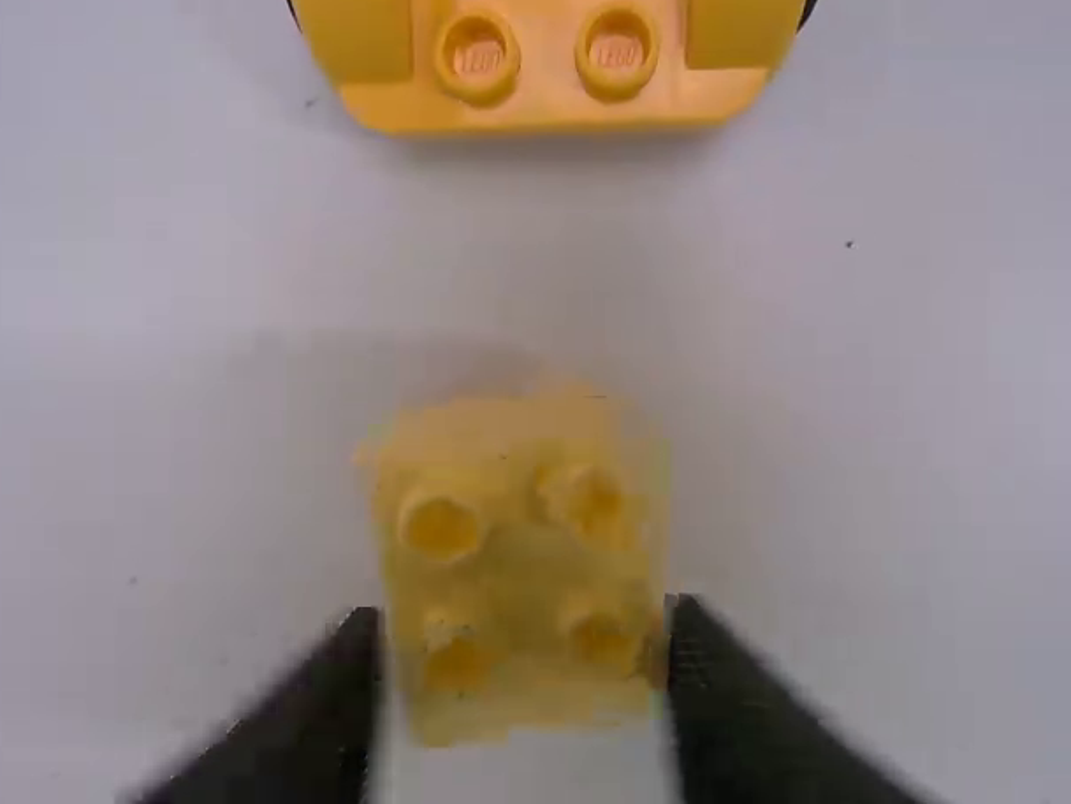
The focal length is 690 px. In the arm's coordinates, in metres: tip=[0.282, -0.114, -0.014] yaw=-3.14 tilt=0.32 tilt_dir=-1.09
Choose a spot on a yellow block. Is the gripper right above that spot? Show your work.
Yellow block: pixel (517, 567)
Where the gripper would land: (526, 637)
Offset right in the image ≈ 0.001 m
Offset up in the image ≈ 0.015 m
Image right, in the arm's axes = (cos(yaw), sin(yaw)) = (cos(-3.14), sin(-3.14)) = (-1.000, -0.002)
Image up, in the arm's axes = (-sin(yaw), cos(yaw)) = (0.002, -1.000)
Move = offset right × image right + offset up × image up = 0.001 × (-1.000, -0.002) + 0.015 × (0.002, -1.000) = (-0.001, -0.015) m
Target = tip + move = (0.282, -0.114) + (-0.001, -0.015) = (0.281, -0.129) m
Distance to move = √((-0.001)² + (-0.015)²) = 0.015 m
Lined up (within 0.02 m)? 0.015 < 0.02, so yes
